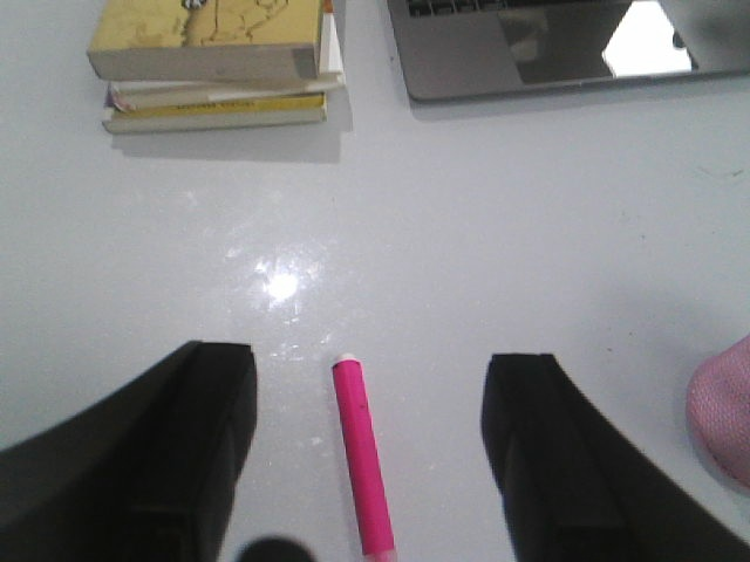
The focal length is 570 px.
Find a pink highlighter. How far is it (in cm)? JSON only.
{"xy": [368, 491], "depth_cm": 27.6}
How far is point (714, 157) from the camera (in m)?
0.400
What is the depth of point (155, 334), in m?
0.330
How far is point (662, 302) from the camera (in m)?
0.343
